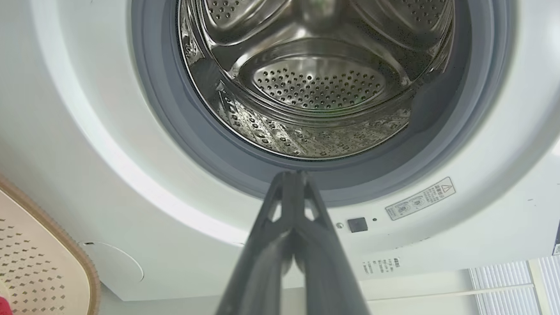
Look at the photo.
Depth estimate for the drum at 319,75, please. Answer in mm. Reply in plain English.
The camera is separated from the drum at 319,75 by 690 mm.
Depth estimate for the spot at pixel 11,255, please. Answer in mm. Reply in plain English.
The camera is separated from the spot at pixel 11,255 by 400 mm.
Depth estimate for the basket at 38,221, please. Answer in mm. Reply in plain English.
The camera is separated from the basket at 38,221 by 370 mm.
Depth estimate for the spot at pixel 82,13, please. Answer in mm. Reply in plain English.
The camera is separated from the spot at pixel 82,13 by 297 mm.
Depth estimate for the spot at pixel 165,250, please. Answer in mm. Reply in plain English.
The camera is separated from the spot at pixel 165,250 by 456 mm.
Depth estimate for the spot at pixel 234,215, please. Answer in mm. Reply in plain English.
The camera is separated from the spot at pixel 234,215 by 420 mm.
